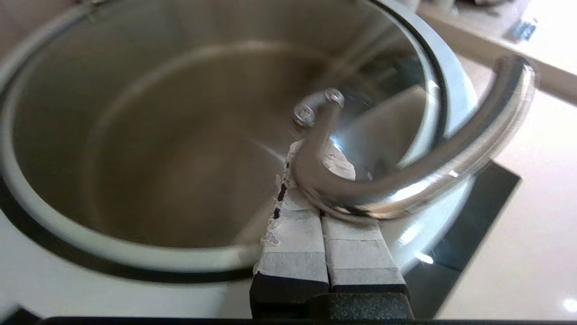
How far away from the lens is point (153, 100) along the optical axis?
0.957ft

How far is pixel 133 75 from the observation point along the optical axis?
0.279 metres

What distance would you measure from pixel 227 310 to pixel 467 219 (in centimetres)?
24.5

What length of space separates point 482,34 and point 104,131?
47.2cm

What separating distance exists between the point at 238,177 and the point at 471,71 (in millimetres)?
353

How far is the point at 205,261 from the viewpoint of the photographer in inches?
4.85

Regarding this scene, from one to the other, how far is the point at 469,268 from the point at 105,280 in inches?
10.33

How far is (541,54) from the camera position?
368mm

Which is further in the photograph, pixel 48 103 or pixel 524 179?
pixel 524 179

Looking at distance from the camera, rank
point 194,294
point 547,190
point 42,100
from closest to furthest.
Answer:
point 194,294 < point 42,100 < point 547,190

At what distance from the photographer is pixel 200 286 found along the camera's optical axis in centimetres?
11.9

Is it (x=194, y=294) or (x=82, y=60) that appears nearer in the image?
(x=194, y=294)

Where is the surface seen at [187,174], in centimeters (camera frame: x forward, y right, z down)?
(28.2, -9.8, 0.6)

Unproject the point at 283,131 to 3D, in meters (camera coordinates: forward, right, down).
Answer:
(0.308, -0.005, -0.038)

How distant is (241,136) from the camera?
306 mm

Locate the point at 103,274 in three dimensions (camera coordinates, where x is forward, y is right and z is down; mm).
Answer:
(121, -77, 45)

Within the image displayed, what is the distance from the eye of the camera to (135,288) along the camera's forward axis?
0.118 m

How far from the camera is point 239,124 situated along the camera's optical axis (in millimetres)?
314

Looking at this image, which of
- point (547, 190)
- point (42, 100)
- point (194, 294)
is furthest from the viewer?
point (547, 190)

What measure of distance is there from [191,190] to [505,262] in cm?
28.1

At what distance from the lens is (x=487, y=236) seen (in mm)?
260

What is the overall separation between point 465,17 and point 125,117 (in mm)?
502

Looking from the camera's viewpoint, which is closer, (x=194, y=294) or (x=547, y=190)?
(x=194, y=294)
